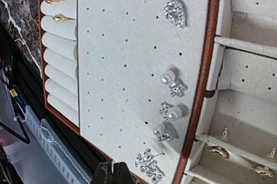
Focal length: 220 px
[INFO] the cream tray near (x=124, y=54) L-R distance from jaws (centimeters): right by 0.6
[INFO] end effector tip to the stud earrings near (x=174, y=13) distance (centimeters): 7.7
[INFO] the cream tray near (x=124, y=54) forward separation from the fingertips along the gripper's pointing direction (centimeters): 4.5
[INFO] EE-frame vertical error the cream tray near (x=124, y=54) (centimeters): up by 4.0
